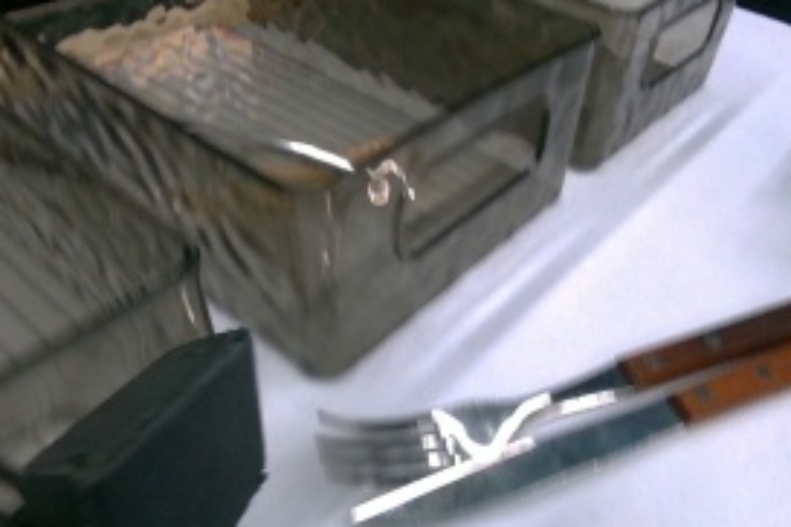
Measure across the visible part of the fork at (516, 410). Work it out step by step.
Actual size: about 15.5 cm
Endpoints: (319, 458), (756, 352)
Size in pixels = sqrt((756 - 319)^2 + (458 - 352)^2) = 450 px
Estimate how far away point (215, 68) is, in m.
0.342
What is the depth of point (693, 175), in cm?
31.8
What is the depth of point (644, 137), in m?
0.338
